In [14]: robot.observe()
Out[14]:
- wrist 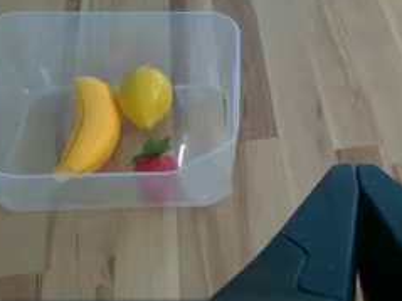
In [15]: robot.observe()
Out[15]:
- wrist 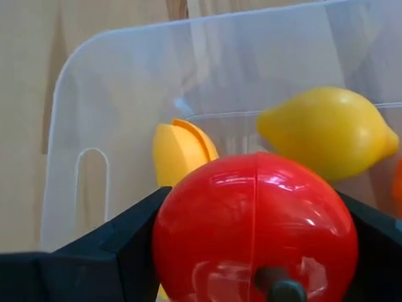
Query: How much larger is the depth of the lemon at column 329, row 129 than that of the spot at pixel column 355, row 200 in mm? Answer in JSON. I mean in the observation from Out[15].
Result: {"result_mm": 27}
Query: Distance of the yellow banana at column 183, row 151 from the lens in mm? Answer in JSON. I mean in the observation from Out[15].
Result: {"result_mm": 133}
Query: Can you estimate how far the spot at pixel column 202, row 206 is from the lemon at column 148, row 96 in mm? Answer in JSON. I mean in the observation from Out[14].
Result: {"result_mm": 99}
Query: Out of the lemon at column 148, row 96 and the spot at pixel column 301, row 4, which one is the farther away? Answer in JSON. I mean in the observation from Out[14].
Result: {"result": "spot at pixel column 301, row 4"}
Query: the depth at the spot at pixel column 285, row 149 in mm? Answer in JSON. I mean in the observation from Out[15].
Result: {"result_mm": 127}
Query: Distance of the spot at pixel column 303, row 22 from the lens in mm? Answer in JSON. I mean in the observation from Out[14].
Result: {"result_mm": 540}
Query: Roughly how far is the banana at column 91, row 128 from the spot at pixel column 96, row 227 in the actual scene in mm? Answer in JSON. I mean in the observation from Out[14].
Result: {"result_mm": 76}
